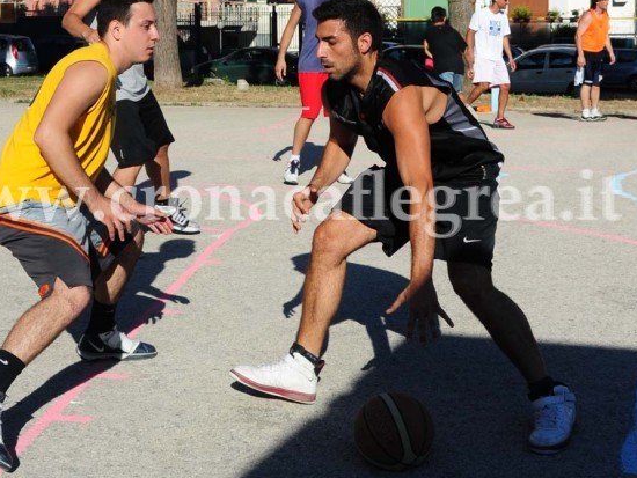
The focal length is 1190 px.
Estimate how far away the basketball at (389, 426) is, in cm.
429.7
